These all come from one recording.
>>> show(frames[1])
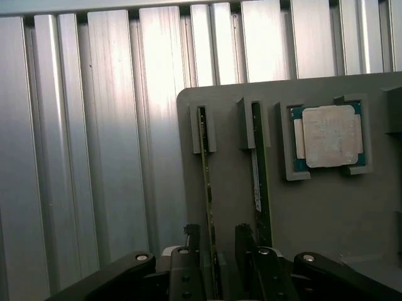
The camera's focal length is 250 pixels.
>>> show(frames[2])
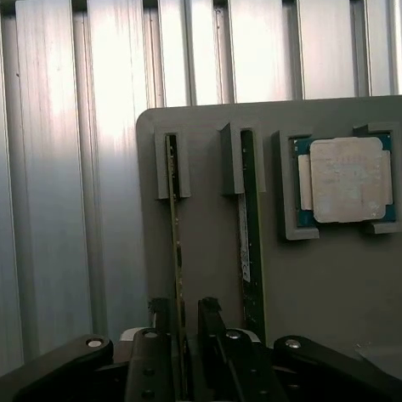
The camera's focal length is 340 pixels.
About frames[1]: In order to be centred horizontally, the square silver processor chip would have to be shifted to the left.
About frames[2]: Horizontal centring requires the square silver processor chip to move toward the left.
